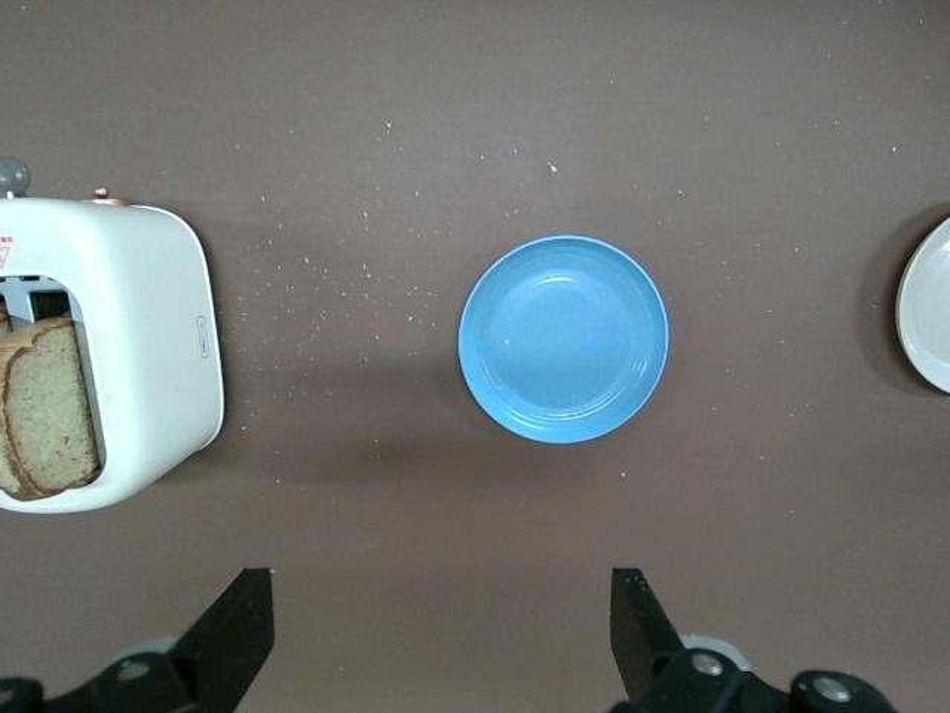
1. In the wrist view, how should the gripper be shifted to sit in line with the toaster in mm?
243 mm left and 112 mm up
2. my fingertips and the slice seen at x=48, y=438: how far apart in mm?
330 mm
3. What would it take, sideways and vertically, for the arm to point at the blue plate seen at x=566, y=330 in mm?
92 mm right and 59 mm up
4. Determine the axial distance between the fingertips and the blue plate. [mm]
397 mm
